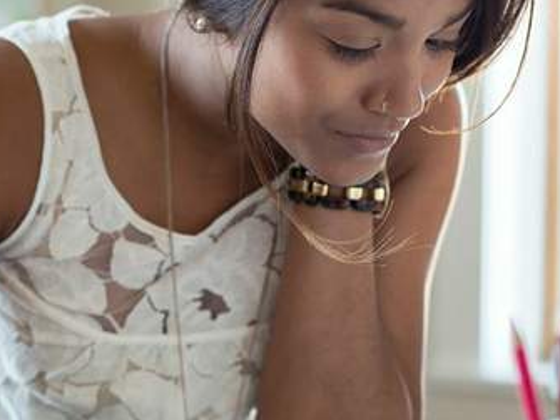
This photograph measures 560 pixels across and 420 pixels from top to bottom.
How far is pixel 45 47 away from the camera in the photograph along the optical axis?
3.82ft

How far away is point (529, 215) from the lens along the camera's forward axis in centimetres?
239

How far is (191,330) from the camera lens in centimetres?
122

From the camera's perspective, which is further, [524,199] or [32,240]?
[524,199]

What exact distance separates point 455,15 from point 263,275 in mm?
325

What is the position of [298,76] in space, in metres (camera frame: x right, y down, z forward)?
(0.01, -0.09, 1.02)

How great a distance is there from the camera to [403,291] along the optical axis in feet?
4.22

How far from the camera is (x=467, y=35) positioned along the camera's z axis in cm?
110

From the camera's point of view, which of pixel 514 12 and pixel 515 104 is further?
pixel 515 104

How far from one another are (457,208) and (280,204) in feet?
3.98

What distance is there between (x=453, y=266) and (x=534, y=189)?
17 cm

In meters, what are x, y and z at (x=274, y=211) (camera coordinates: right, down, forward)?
(0.00, 0.00, 1.26)

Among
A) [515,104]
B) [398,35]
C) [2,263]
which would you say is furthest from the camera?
[515,104]

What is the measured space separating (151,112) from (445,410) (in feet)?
4.06

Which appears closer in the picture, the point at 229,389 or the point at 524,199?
the point at 229,389

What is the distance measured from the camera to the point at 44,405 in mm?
1209

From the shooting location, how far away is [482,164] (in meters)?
2.33

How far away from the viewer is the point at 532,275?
2.40m

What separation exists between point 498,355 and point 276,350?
46.6 inches

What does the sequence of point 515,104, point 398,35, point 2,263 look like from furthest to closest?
1. point 515,104
2. point 2,263
3. point 398,35

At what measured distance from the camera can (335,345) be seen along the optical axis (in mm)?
1224

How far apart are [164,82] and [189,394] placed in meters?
0.24

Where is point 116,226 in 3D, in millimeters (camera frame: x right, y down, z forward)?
(-124, 13, 1185)
